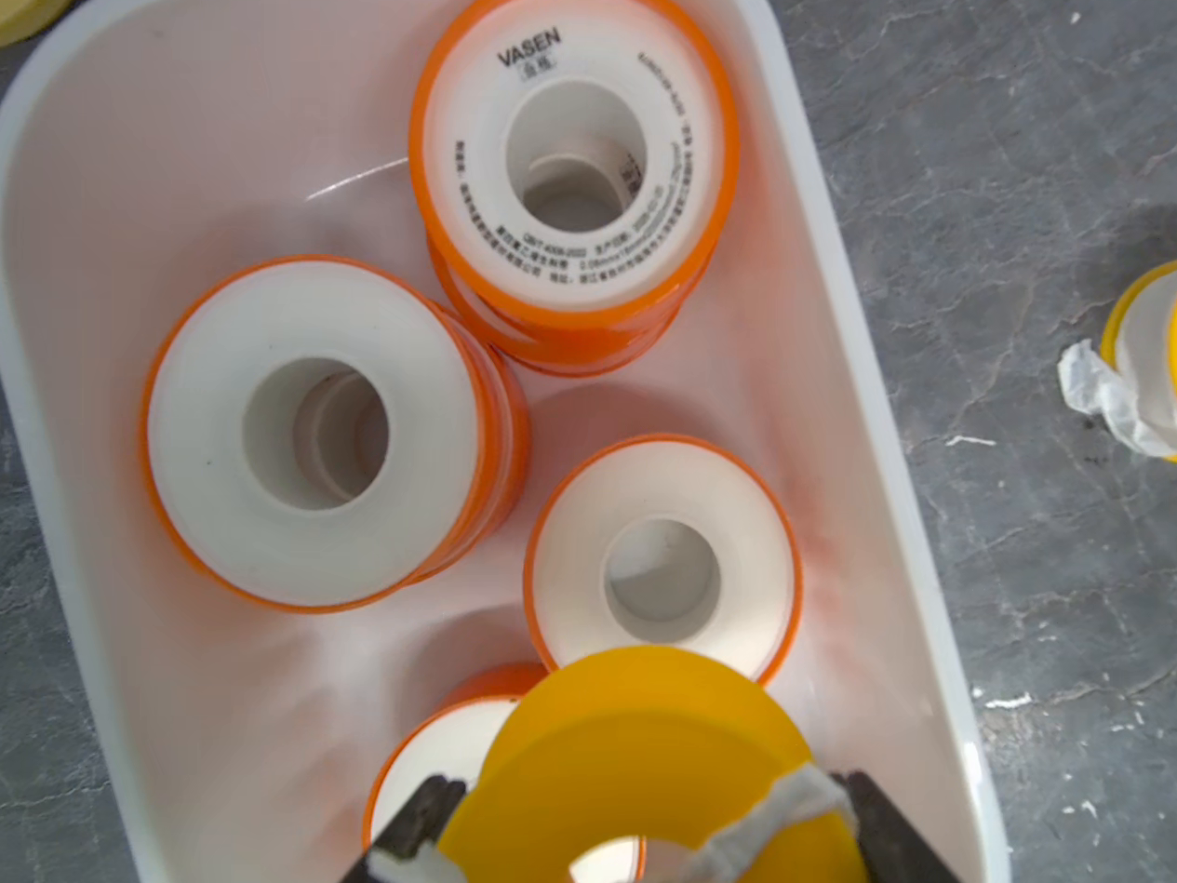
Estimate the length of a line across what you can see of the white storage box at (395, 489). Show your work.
Physical span: about 16.3 cm
Edge pixels: (58, 583), (874, 358)
Span in the image = sqrt((874 - 58)^2 + (583 - 358)^2) = 846 px
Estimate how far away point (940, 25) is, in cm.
18.8
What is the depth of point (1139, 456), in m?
0.189
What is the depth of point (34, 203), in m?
0.127
